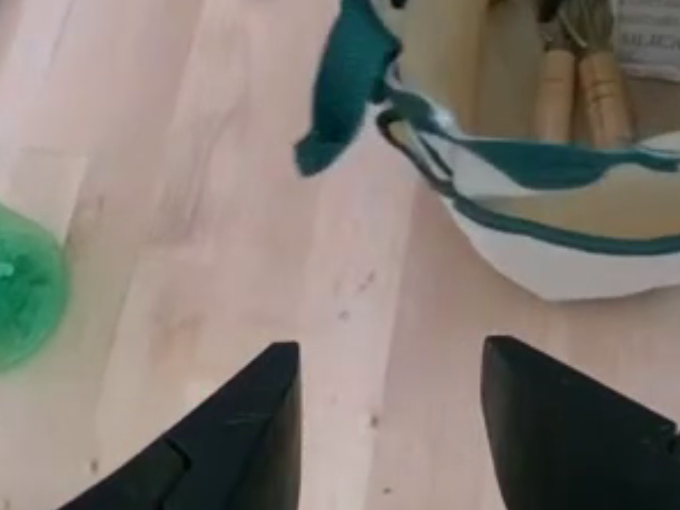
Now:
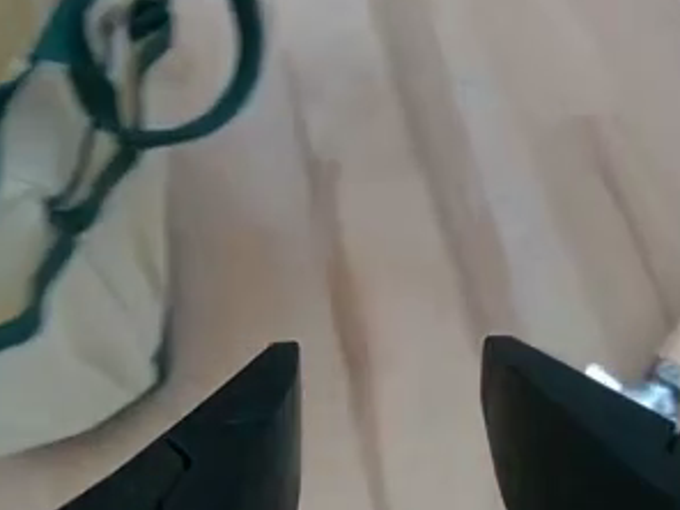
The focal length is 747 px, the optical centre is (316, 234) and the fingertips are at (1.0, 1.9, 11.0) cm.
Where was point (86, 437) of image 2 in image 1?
[606, 305]
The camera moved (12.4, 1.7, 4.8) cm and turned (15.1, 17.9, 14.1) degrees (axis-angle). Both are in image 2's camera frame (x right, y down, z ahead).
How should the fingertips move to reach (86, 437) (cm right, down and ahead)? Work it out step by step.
Same point in image 1: (606, 305)
Lens distortion: small
Corrected for the turn = (606, 305) rotated by (-15.1, -17.9, -14.1) degrees = (400, 455)
Shift in x = 400 - 86 = 314 px
Pixels from centre = 400 - 316 = 84 px
Depth = (focal length * move right - pixels from centre * move ahead) / shift = (747 * 12.4 - 84 * 4.8) / 314 = (9262.8 - 403.2) / 314 = 8859.6 / 314 = 28.2 cm
Right of the camera = (x - centre x) * depth / focal length = (86 - 316) * 28.2 / 747 = -8.7 cm
Down from the camera = (y - centre y) * depth / focal length = (437 - 234) * 28.2 / 747 = 7.7 cm
From the fingertips = (right, down, depth) - fingertips = (-8.7, 7.7, 28.2) - (1.0, 1.9, 11.0) = (-9.7, 5.8, 17.2) cm
Between the fingers? no
